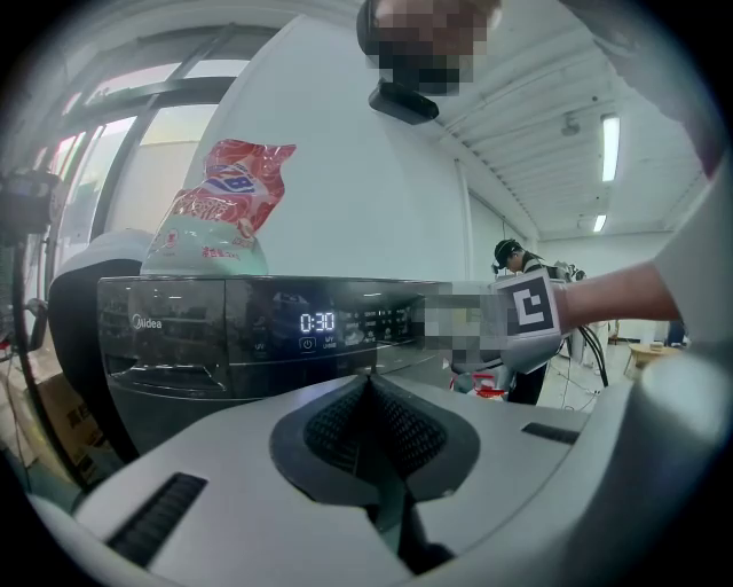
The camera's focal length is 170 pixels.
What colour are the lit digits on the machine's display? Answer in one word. White
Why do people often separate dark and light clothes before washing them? Dye from dark clothes can run and stain the lighter ones.
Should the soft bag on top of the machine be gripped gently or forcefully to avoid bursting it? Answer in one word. Gently
which is nearer, pixel column 368, row 314 or pixel column 298, row 364 pixel column 298, row 364
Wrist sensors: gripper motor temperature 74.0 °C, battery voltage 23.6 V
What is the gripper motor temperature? 74.0 °C
Pick the farther one: the red printed bag near column 222, row 201 or pixel column 411, row 182. pixel column 411, row 182
Work out how far pixel column 364, row 205 is from the camera's viewpoint. (in mm) Leave out the unit. 1201
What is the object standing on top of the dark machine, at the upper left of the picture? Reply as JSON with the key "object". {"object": "printed plastic bag"}
Say the depth of pixel column 211, row 226. (in mm) Leave out the unit. 162
